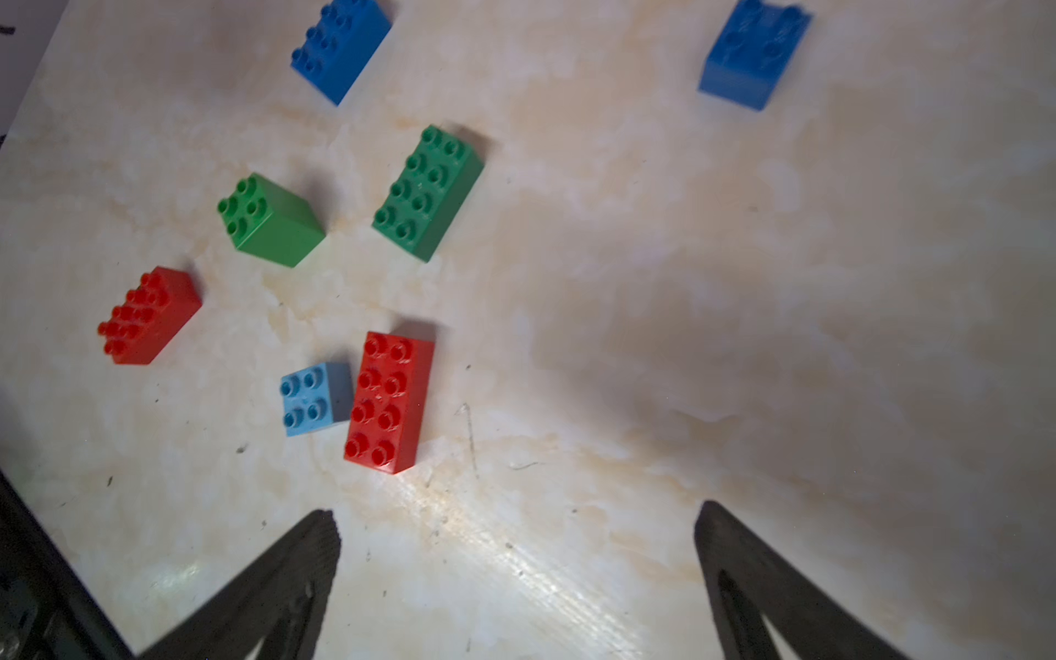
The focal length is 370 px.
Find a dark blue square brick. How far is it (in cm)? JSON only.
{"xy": [749, 56], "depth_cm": 16.5}
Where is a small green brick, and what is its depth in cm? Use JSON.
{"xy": [273, 227], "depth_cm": 21.3}
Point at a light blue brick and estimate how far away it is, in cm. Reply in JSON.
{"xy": [317, 390], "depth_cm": 20.6}
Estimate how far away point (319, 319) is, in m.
0.236
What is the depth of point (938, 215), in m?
0.153
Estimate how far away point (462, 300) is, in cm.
20.9
